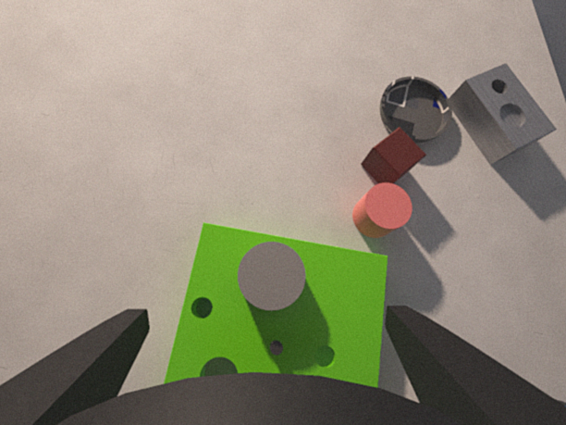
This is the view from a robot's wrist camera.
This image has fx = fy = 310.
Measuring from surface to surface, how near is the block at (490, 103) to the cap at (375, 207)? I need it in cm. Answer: 9.8 cm
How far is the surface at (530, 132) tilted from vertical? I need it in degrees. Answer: 90 deg
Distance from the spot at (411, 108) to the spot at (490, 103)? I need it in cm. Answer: 5.8 cm
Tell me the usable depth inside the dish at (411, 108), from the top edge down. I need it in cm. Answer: 0.8 cm
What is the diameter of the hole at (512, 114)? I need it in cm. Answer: 2.1 cm
